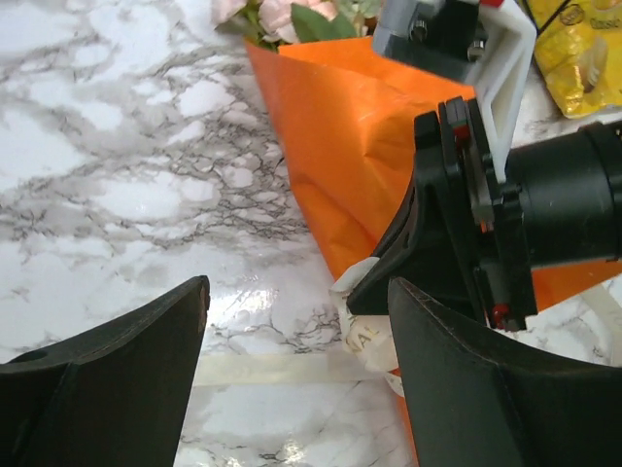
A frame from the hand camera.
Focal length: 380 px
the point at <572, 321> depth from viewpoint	389 mm
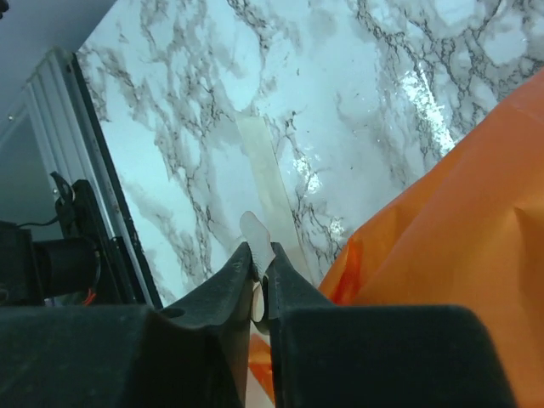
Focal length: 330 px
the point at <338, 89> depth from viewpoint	253 mm
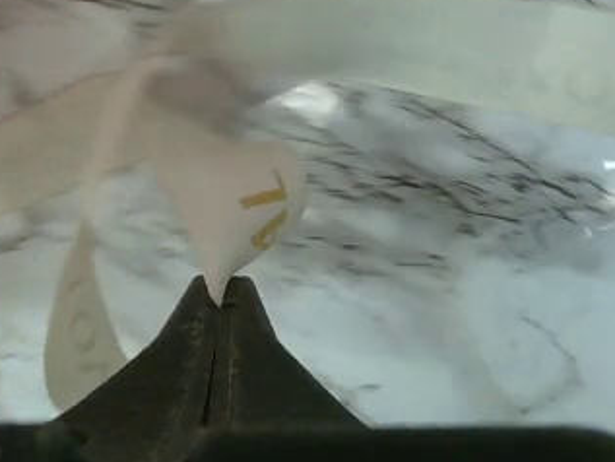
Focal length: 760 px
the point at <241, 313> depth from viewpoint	119 mm
